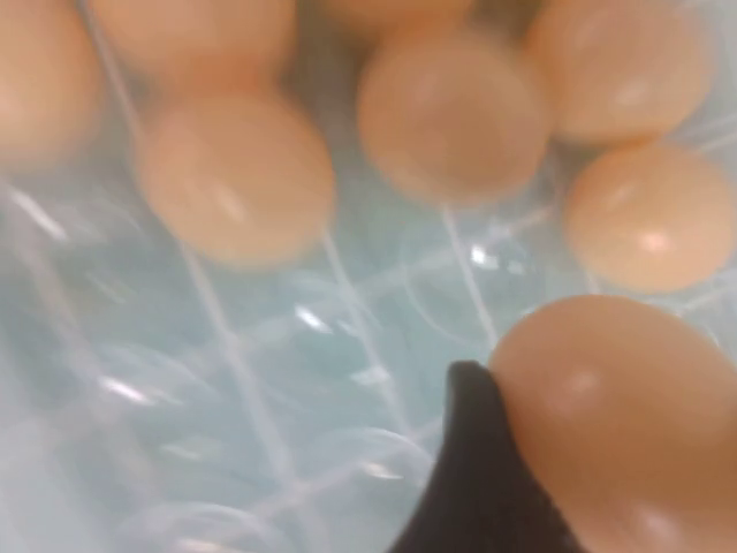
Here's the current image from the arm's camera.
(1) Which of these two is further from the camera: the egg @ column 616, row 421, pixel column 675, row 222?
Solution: pixel column 675, row 222
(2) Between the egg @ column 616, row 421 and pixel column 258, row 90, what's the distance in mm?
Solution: 121 mm
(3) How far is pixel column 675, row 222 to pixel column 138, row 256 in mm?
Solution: 155 mm
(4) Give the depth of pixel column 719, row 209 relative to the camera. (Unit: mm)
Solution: 198 mm
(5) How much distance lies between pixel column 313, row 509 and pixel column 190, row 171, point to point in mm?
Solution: 112 mm
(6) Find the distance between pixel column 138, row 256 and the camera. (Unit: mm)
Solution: 209 mm
